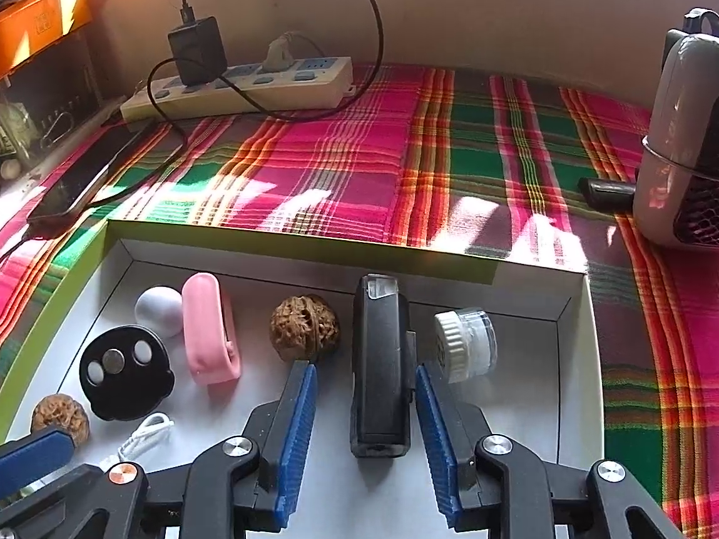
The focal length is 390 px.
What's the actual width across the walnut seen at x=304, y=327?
2.7 centimetres.

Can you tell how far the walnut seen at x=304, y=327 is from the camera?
14.3 centimetres.

